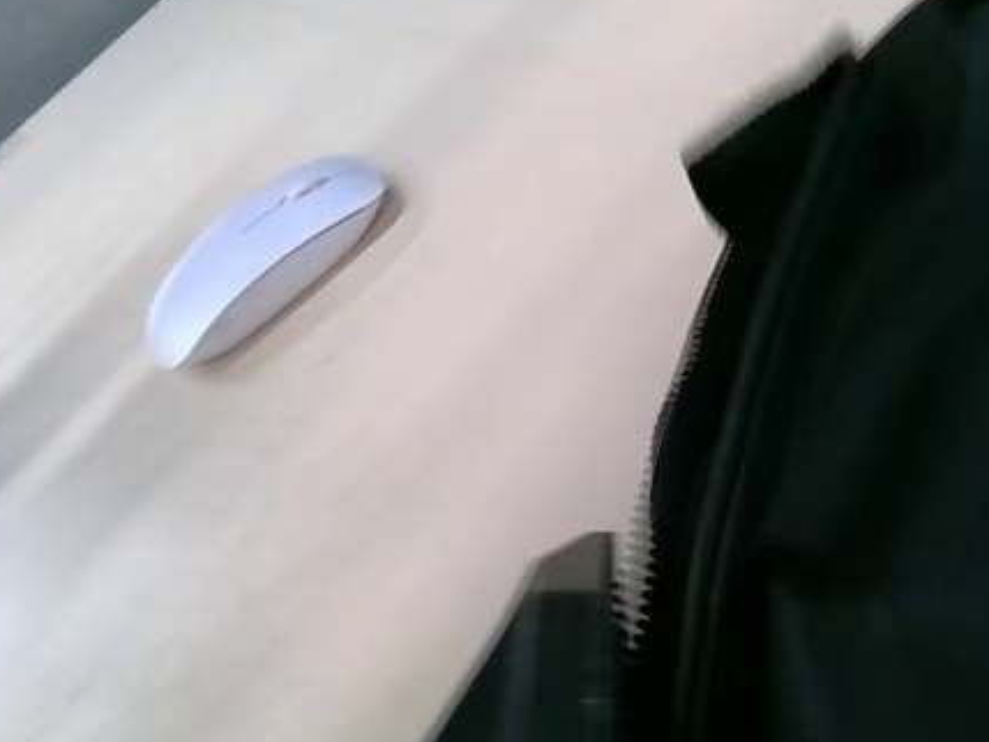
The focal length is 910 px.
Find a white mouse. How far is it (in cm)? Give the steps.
Pixel: (263, 261)
Edges: (149, 349), (369, 166)
Size in the image = √((369 - 149)² + (349 - 166)²) = 286 px
Actual size ≈ 10.5 cm
Depth = focal length × actual size / size in the image = 910 × 10.5 / 286 = 33.4 cm
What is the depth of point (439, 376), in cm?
26.3
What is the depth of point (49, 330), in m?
0.380
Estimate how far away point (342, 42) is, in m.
0.423
